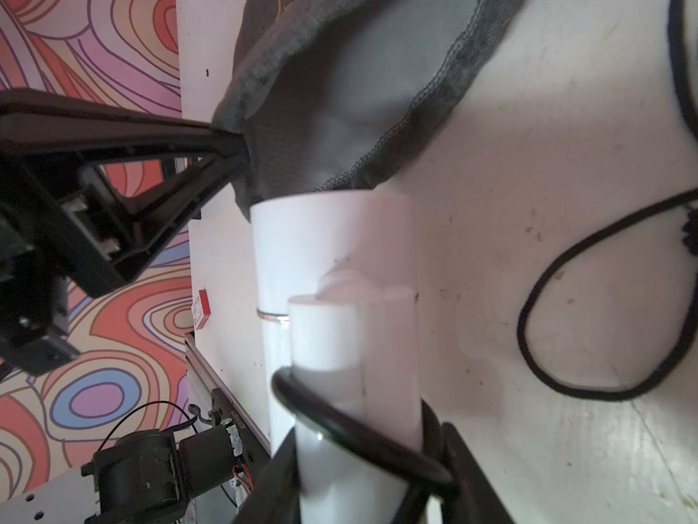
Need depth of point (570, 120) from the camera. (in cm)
11.2 cm.
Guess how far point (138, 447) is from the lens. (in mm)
367 mm.
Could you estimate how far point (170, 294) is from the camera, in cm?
64.1 cm.
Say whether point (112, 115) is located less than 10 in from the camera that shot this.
Yes.
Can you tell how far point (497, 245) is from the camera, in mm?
139 mm.
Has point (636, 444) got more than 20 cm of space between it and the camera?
No.
